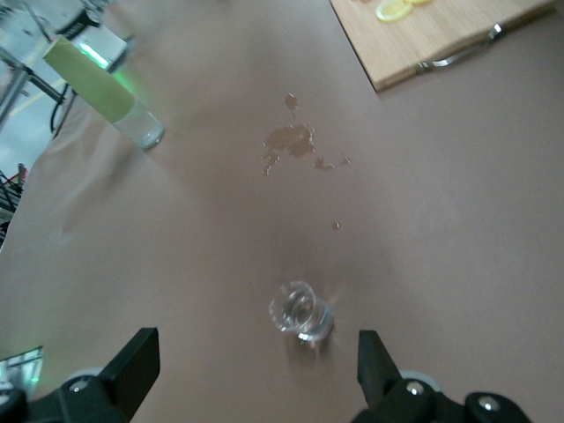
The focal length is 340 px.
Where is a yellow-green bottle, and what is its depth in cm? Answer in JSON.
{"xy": [100, 88], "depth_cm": 61.4}
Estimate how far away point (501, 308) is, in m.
0.30
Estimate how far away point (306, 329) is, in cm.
36.4
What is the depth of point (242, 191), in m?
0.53
